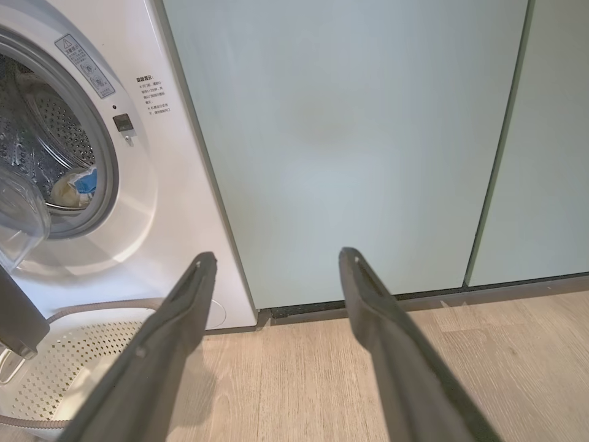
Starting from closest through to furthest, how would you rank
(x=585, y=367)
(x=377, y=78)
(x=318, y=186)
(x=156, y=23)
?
(x=156, y=23) → (x=377, y=78) → (x=318, y=186) → (x=585, y=367)

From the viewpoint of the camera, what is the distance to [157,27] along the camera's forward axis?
1.065 ft

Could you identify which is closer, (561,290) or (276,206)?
(276,206)

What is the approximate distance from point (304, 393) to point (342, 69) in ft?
1.708

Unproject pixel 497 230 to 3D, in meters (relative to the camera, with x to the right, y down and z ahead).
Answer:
(0.341, 0.016, 0.519)

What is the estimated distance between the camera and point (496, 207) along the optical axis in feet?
1.619

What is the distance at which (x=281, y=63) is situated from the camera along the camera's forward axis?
0.357 meters

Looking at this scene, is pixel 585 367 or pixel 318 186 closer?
pixel 318 186

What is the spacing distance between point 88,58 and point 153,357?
1.408 feet

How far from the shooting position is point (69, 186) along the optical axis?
0.634 m

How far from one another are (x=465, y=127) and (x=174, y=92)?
0.388 m

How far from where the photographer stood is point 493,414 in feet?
1.554

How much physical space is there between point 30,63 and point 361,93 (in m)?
0.419

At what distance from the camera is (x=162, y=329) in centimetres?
7.1

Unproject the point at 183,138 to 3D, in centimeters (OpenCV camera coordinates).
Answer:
(-15.1, -11.2, 39.8)

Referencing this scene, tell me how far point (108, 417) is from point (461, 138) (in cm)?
48.3

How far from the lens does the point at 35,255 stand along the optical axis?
52.5 centimetres

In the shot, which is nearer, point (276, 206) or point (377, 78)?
point (377, 78)

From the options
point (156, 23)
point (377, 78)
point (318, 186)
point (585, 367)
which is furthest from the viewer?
point (585, 367)

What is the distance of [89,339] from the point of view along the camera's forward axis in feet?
1.998

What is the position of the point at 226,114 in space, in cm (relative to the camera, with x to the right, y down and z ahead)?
(-8.9, -13.9, 38.6)

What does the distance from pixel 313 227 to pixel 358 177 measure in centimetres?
10.9

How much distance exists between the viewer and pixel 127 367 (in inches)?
2.40
